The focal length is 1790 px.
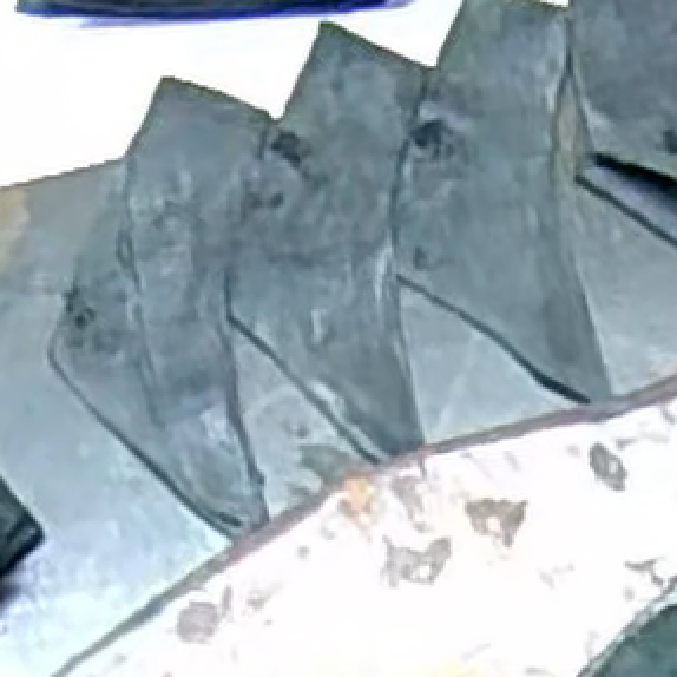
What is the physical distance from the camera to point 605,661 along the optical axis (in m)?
0.369

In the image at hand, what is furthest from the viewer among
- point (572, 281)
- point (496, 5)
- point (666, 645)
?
point (496, 5)

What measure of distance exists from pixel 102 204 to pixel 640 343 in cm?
14.4

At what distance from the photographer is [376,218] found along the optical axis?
18.36 inches

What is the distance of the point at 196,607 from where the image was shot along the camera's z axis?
385 millimetres

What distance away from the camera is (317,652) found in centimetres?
38.0

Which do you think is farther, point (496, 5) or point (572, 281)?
point (496, 5)

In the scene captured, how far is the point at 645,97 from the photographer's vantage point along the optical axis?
48.1cm

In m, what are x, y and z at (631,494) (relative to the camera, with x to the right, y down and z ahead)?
(0.066, 0.035, 0.398)

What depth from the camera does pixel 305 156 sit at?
1.565ft

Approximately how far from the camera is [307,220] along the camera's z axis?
1.531ft

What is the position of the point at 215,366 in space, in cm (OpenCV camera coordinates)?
(-3.0, 0.7, 44.1)

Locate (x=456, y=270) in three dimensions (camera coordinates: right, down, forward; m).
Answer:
(0.030, -0.017, 0.457)

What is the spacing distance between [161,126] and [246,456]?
0.106 metres

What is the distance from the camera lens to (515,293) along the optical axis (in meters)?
0.452

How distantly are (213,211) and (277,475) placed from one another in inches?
3.17

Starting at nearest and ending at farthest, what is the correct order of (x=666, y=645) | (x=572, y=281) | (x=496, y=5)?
1. (x=666, y=645)
2. (x=572, y=281)
3. (x=496, y=5)

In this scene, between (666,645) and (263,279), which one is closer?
(666,645)

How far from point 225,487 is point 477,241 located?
95 millimetres

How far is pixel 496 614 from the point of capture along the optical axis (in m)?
0.384

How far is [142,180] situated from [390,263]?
0.070 m

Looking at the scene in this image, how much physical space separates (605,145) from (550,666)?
0.514 ft
